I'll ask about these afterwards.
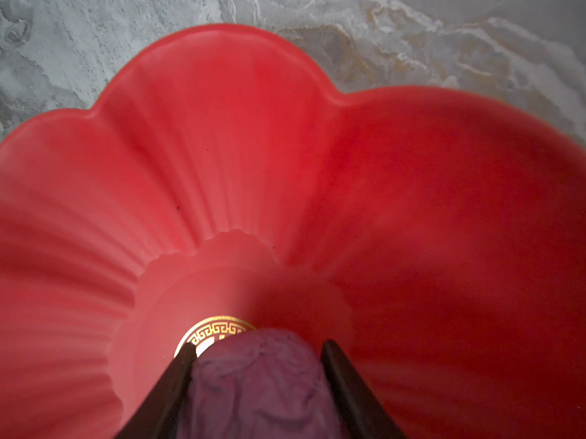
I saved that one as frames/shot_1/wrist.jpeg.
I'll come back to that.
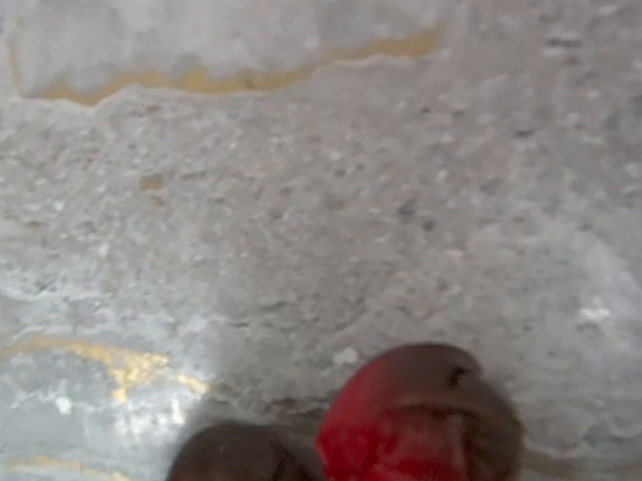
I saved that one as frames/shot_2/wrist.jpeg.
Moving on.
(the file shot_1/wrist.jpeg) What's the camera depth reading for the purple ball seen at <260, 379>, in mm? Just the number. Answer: 69
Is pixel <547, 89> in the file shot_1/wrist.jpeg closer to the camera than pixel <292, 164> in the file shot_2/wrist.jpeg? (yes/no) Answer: no
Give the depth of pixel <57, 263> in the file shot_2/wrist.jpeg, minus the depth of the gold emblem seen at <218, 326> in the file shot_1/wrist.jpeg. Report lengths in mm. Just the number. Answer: -24
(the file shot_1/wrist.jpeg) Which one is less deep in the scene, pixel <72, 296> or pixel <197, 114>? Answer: pixel <197, 114>
